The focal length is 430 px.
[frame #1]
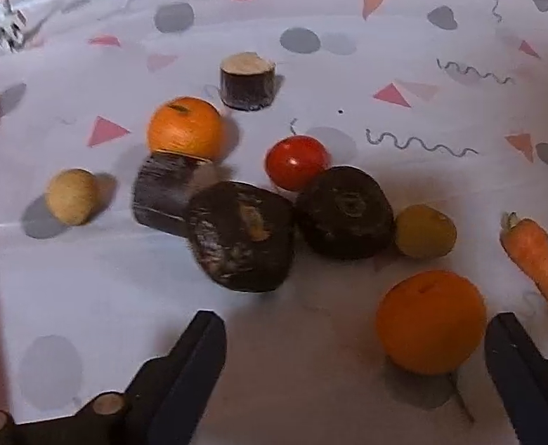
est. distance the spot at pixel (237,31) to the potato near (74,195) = 0.193 meters.
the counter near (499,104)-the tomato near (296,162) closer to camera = The tomato.
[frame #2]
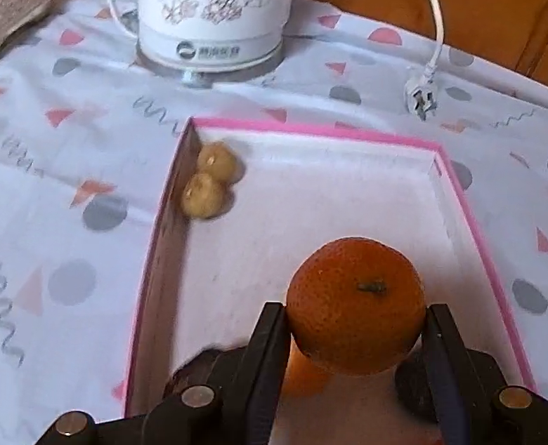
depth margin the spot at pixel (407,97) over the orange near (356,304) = 0.282 meters.
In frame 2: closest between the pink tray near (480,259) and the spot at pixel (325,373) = The spot at pixel (325,373).
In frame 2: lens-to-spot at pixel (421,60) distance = 0.442 meters.
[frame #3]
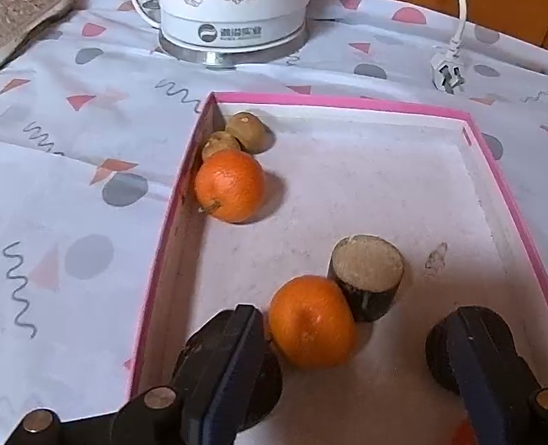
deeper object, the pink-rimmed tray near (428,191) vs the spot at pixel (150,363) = The pink-rimmed tray near (428,191).
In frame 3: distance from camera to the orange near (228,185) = 0.222 meters.
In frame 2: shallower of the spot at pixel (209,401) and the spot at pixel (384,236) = The spot at pixel (209,401).
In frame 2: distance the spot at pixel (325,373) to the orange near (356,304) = 0.091 meters.
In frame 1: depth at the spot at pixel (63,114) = 0.244 meters.
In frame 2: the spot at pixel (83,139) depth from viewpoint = 0.308 meters.
